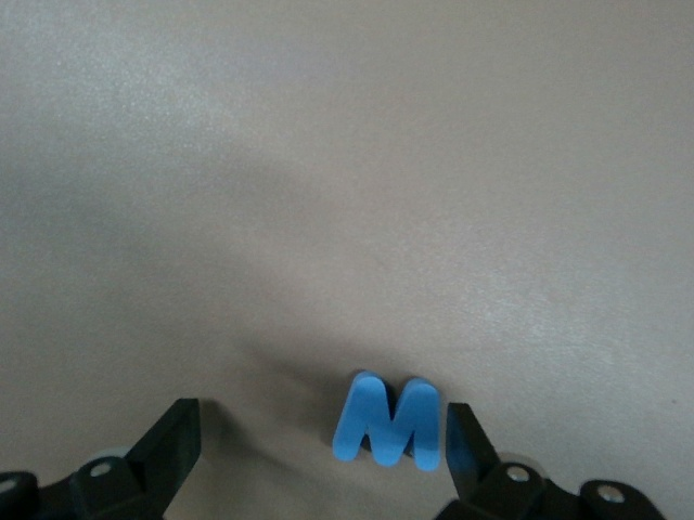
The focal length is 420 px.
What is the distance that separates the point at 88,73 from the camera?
14.4cm

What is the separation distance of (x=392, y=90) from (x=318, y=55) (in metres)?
0.029

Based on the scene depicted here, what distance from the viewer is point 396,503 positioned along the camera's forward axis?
15.5 cm

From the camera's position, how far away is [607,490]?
0.317ft

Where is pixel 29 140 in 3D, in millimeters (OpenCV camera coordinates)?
(-111, -43, 144)

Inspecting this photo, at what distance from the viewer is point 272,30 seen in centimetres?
14.6

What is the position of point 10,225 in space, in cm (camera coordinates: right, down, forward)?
(-11.8, -1.4, 14.5)

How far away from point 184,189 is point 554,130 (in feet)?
0.442

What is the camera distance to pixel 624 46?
15.2 cm

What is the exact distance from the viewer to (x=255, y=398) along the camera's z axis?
15.1cm

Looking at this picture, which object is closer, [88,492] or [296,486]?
[88,492]

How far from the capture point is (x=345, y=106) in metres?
0.149

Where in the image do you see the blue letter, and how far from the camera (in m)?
(389, 420), 0.147 m

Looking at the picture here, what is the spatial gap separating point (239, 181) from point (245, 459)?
10.1cm

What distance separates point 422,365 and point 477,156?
0.079 meters

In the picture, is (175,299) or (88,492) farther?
(175,299)

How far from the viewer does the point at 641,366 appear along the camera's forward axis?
6.21 inches
